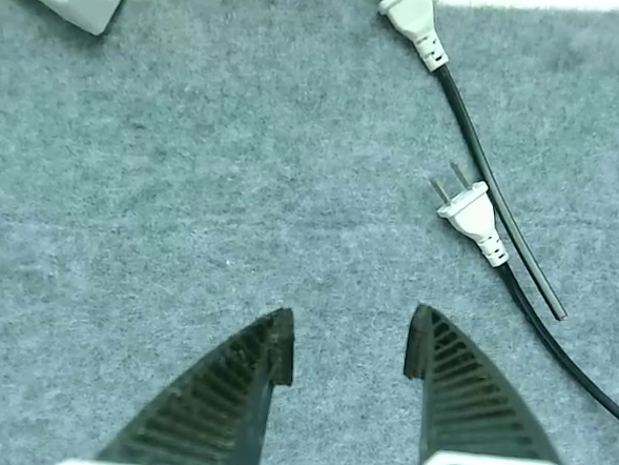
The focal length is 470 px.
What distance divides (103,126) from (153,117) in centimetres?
2.3

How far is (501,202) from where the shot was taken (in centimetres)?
22.1

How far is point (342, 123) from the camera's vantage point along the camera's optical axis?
22.5 cm

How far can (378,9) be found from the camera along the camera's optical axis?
223 millimetres

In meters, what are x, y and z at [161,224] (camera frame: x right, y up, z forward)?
(-0.069, 0.004, 0.223)

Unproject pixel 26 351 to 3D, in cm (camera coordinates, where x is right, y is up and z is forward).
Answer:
(-12.9, -5.5, 22.2)

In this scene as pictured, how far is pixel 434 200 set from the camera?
227mm

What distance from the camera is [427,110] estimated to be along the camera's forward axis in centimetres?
22.6

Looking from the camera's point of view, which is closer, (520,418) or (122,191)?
(520,418)

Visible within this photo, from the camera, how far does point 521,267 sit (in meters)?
0.229

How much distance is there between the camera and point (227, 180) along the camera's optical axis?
0.732ft

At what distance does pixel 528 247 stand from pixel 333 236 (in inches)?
3.54

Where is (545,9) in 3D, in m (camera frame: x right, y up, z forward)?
(0.115, 0.108, 0.227)

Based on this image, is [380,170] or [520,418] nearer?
[520,418]

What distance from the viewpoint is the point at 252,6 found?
22.3cm

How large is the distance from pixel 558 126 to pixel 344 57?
0.360 feet

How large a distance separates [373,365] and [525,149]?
0.421 ft

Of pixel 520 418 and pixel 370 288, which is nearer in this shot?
pixel 520 418

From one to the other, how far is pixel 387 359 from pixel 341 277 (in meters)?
0.046

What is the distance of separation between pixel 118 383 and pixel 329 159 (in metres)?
0.143

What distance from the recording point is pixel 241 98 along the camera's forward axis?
0.732 ft
